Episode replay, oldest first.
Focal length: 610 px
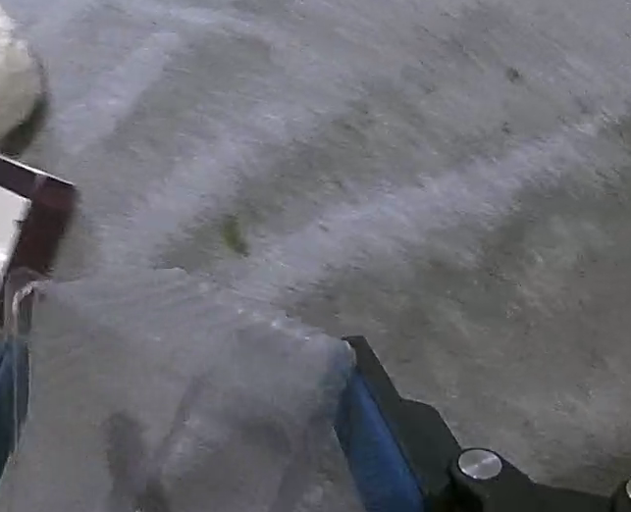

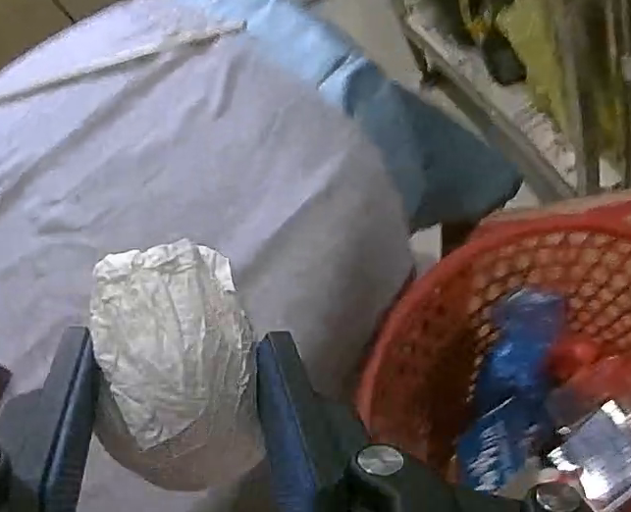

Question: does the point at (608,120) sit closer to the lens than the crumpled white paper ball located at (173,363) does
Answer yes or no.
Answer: no

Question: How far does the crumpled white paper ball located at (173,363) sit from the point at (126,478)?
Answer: roughly 259 mm

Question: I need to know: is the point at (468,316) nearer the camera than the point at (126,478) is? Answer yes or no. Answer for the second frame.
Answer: no

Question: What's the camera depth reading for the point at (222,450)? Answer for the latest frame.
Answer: roughly 116 mm

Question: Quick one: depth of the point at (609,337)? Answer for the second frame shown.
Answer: roughly 412 mm

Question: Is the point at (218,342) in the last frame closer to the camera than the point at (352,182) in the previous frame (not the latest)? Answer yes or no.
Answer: yes

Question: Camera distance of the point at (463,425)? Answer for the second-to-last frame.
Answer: roughly 128 mm

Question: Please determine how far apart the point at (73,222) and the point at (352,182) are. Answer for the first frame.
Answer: roughly 82 mm

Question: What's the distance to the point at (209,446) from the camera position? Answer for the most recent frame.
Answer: roughly 114 mm

